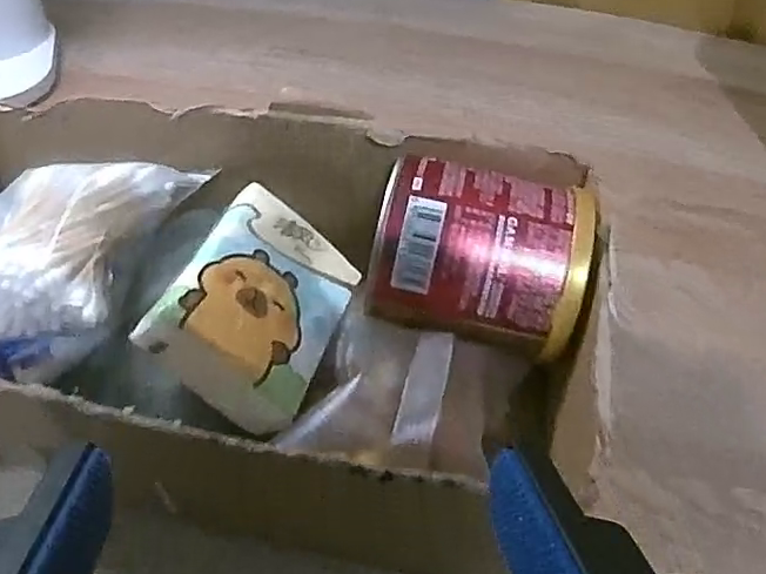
To place a cup beside the cartoon animal on the side away from the white desk lamp, should it go left or right of the cartoon animal in the image?
A: right B: left
A: right
If the arm was aimed at the cartoon animal but stopped at the white desk lamp, on which side of its target did it miss, right or left?
A: left B: right
A: left
